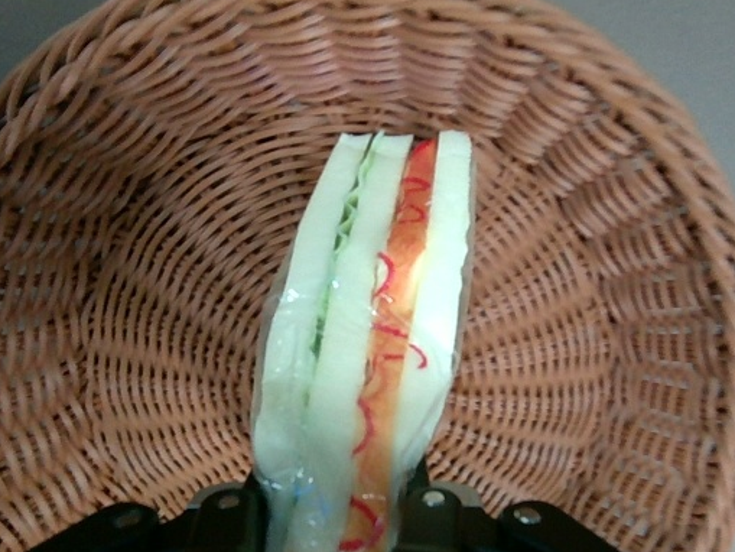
The basket located at (103, 302) has a depth from the camera of twenty-three centimetres.
Measured in 3D, the distance from the spot at (418, 337) to the basket located at (103, 302) is fifteen centimetres.
The spot at (176, 464) sits twenty-four centimetres from the camera.
The additional distance from the camera to the spot at (644, 406), beyond the spot at (418, 337), is seven centimetres.
The scene depth at the spot at (319, 343) is thirteen centimetres.
Along the camera's viewing axis, the spot at (543, 156) is twenty centimetres out.
